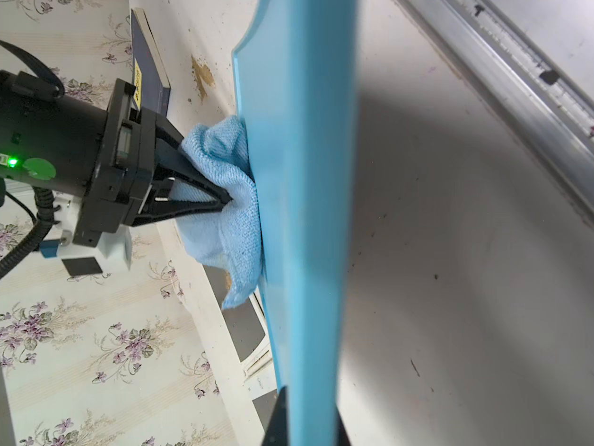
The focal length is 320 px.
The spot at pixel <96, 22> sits 608 millimetres from the camera.
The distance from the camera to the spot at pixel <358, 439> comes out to 259 millimetres.
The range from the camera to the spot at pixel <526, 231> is 121 millimetres.
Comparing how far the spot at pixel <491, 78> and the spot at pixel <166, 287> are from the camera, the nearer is the spot at pixel <491, 78>.
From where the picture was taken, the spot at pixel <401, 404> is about 205 millimetres away.
